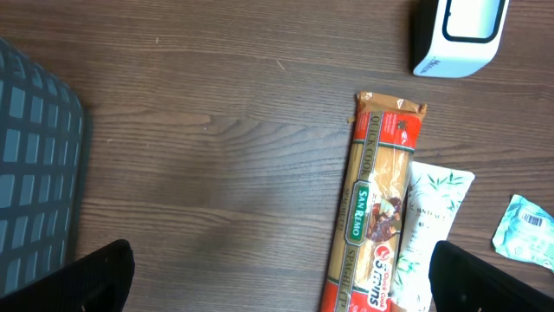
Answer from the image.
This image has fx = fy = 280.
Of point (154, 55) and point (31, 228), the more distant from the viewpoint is point (154, 55).
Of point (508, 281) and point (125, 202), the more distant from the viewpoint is point (125, 202).
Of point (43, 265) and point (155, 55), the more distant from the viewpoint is point (155, 55).
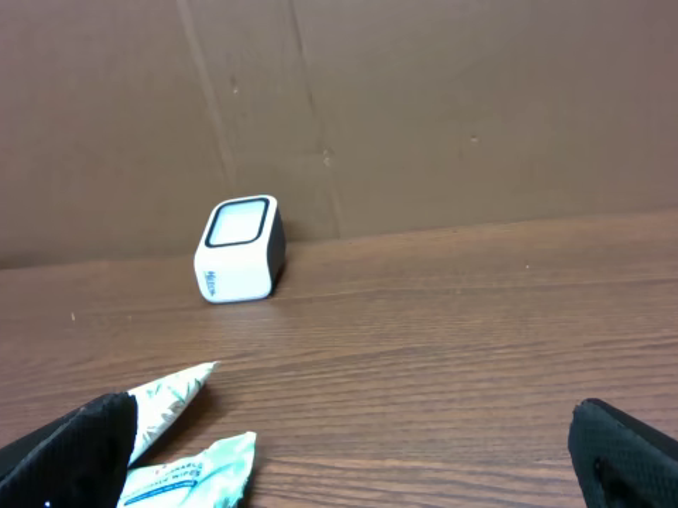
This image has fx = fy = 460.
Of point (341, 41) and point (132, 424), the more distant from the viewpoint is point (341, 41).
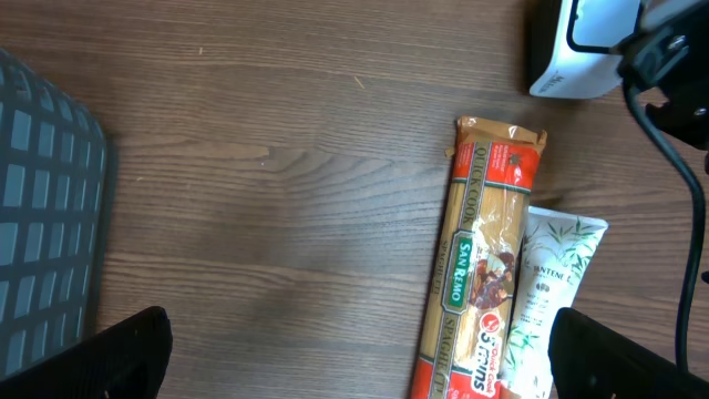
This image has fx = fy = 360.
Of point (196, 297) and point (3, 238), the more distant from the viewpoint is point (196, 297).
